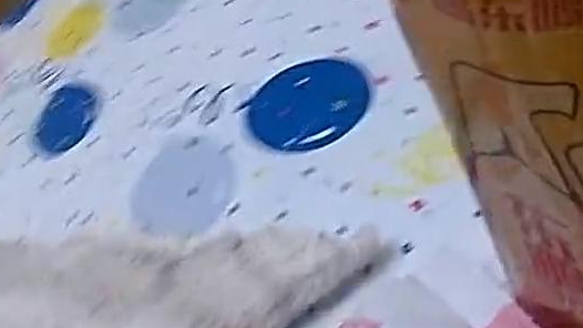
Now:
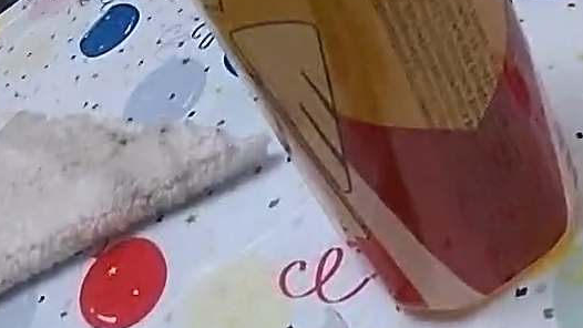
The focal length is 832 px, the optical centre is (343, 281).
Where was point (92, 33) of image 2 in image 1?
[43, 126]
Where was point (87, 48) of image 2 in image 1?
[44, 145]
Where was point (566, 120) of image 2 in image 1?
out of view
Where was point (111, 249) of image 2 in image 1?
out of view
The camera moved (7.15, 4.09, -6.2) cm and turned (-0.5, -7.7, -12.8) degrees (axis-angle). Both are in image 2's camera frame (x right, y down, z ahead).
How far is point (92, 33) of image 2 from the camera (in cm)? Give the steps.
In image 1: (43, 126)
Lens distortion: too large to triangulate
Depth by eye ~ 43.6 cm
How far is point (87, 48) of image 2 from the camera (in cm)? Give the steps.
In image 1: (44, 145)
Lens distortion: too large to triangulate
Depth by eye ~ 43.0 cm
